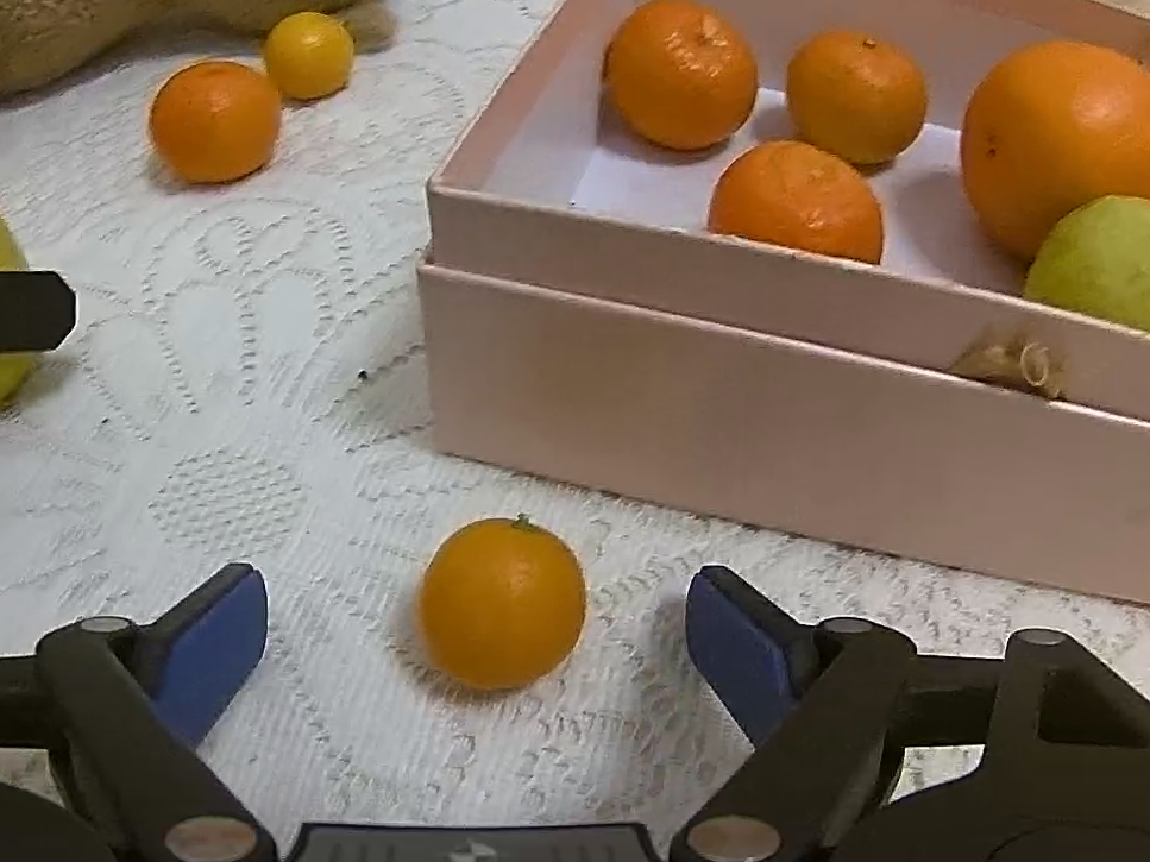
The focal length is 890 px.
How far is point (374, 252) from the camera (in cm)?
24.4
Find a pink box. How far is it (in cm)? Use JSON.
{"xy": [878, 448], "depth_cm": 14.7}
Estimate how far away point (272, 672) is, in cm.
15.5
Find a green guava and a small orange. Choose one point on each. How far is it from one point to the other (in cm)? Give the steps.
Green guava: at (1148, 275), depth ≈ 14.9 cm
Small orange: at (501, 601), depth ≈ 13.8 cm
Offset across the image ≈ 15.2 cm
Depth offset = 14.9 - 13.8 = 1.1 cm
Total distance = √(offset across the image² + depth offset²) = √(15.2² + 1.1²) = 15.2 cm
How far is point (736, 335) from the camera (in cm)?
14.1
